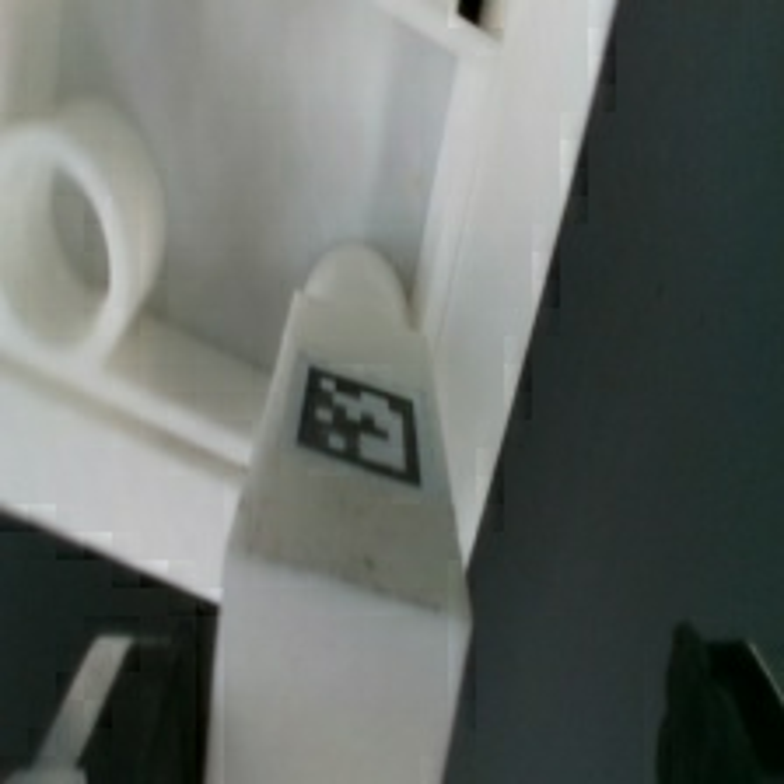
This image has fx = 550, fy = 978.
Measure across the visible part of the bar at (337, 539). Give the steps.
True size ≈ 3.1 cm
Opposite edges: (234, 531), (457, 550)
Size in the image = √((457 − 234)² + (550 − 531)²) = 224 px
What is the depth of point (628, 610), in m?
0.185
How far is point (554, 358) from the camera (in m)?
0.163
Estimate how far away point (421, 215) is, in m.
0.151
